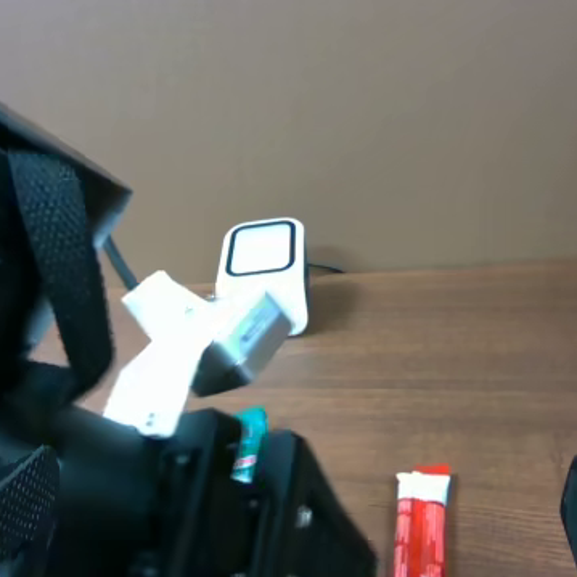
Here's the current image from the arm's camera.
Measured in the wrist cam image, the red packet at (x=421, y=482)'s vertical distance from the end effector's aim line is 16.6 centimeters down.
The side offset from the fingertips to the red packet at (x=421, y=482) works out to 6.5 centimeters to the right.
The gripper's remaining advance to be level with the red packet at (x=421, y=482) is 16.5 centimeters.
